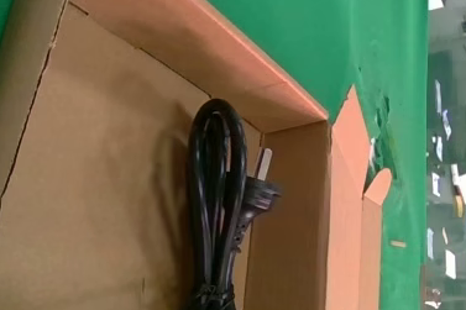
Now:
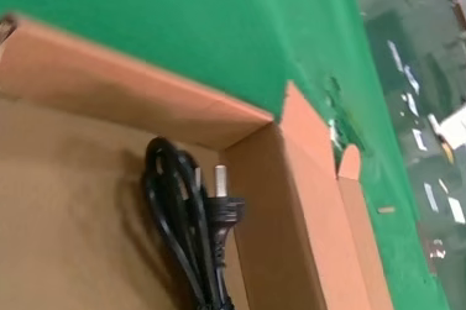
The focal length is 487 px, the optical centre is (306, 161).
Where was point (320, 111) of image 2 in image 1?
[368, 126]
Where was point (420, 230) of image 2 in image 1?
[423, 274]
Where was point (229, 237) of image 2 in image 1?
[251, 223]
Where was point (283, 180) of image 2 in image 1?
[320, 183]
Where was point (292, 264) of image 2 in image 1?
[303, 271]
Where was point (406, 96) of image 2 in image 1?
[435, 139]
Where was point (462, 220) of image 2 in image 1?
[453, 275]
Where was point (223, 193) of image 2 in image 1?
[263, 177]
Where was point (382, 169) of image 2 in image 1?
[406, 203]
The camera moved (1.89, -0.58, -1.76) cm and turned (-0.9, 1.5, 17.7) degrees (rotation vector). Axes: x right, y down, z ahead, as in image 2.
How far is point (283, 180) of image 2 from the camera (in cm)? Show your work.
Match in image 1: (320, 183)
Lens distortion: small
Without the rotation = (320, 183) rotated by (0.9, -1.5, -17.7) degrees = (312, 172)
Disparity in x = 312 − 283 = 29 px
Pixels from centre = 312 − 306 = 6 px
Depth = (focal length × move right − pixels from centre × move ahead) ÷ disparity = (487 × 1.89 − 6 × (-1.76)) ÷ 29 = (920.43 − (-10.56)) ÷ 29 = 930.99 ÷ 29 = 32.1 cm
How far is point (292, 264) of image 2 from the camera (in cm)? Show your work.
Match in image 1: (303, 271)
Lens distortion: small
Without the rotation = (303, 271) rotated by (0.9, -1.5, -17.7) degrees = (323, 261)
Disparity in x = 323 − 292 = 31 px
Pixels from centre = 323 − 306 = 17 px
Depth = (focal length × move right − pixels from centre × move ahead) ÷ disparity = (487 × 1.89 − 17 × (-1.76)) ÷ 31 = (920.43 − (-29.92)) ÷ 31 = 950.35 ÷ 31 = 30.7 cm
